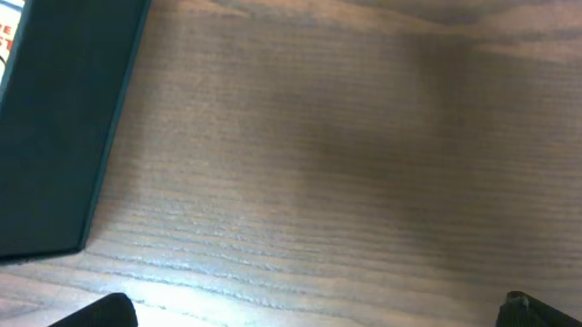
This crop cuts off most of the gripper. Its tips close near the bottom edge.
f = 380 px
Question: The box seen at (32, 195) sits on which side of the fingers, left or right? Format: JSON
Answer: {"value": "left"}

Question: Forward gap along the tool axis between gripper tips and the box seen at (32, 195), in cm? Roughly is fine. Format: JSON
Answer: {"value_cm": 6}

